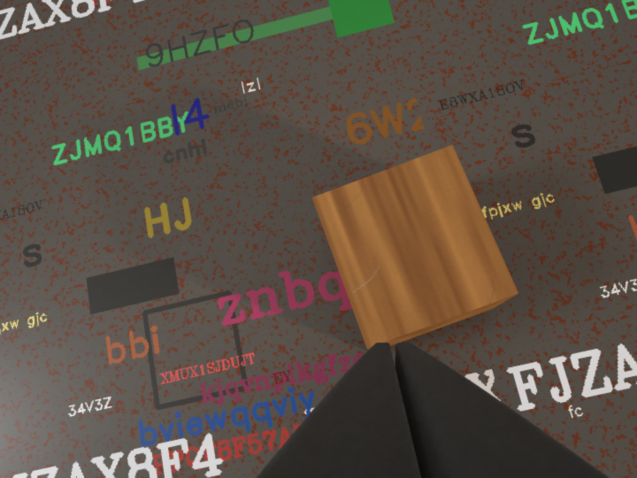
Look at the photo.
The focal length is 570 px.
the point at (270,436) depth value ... 18.9 centimetres.
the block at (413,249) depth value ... 15.7 centimetres.
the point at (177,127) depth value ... 21.8 centimetres.
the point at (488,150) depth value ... 20.2 centimetres.
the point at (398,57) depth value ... 21.4 centimetres.
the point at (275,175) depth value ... 20.9 centimetres.
